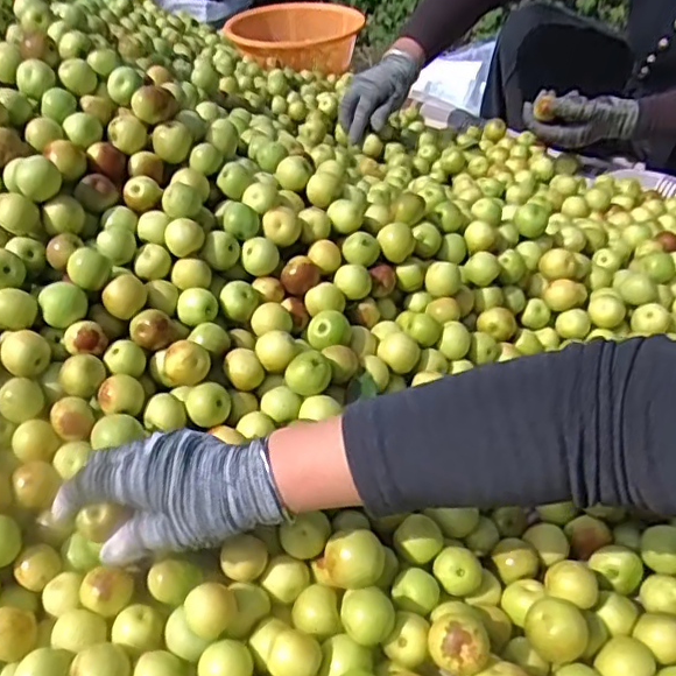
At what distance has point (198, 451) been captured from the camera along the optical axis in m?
0.383

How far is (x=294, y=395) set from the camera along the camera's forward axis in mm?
513

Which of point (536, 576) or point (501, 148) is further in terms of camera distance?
point (501, 148)

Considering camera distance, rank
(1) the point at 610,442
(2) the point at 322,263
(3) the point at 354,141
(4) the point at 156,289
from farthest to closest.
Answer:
(3) the point at 354,141 > (2) the point at 322,263 > (4) the point at 156,289 > (1) the point at 610,442

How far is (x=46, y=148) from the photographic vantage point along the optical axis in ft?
1.817

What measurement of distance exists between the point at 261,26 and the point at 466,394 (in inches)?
47.36

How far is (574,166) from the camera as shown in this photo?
1.023 m

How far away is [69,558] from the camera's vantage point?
0.441m

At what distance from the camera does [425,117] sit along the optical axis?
1.186 meters

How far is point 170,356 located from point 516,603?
30.1cm

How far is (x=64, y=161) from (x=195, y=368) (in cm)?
21.6

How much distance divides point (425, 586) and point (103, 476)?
8.64 inches

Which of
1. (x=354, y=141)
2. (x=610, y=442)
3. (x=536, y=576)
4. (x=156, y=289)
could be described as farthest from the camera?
(x=354, y=141)

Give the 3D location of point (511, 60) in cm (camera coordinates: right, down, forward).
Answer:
(30.7, -49.6, 125.6)

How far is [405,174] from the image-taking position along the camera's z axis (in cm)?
92.4

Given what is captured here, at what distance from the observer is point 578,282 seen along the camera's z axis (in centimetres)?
70.0

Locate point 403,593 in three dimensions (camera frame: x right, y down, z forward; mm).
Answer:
(43, 168, 427)

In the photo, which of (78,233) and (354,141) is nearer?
(78,233)

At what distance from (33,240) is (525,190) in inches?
25.67

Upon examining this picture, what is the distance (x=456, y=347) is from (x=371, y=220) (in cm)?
14.5

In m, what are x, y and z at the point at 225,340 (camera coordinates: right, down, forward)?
(-0.091, 0.003, 0.532)

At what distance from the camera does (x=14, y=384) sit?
0.467 metres

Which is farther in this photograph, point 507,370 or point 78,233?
point 78,233
